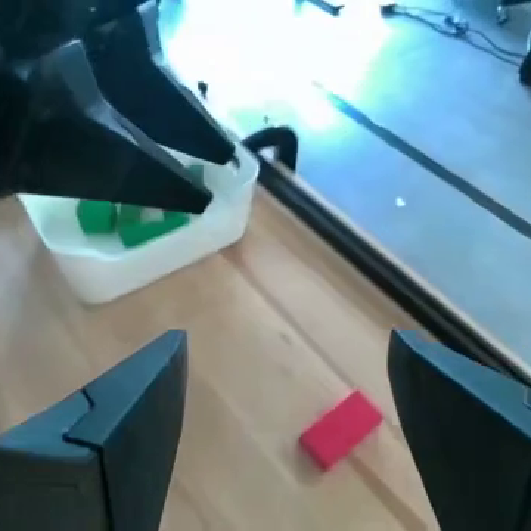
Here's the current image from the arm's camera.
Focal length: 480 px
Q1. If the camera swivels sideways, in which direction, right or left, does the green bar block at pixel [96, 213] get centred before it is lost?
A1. left

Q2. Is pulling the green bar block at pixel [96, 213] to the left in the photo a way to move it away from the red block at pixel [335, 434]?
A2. yes

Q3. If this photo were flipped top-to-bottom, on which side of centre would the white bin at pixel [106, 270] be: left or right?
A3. left

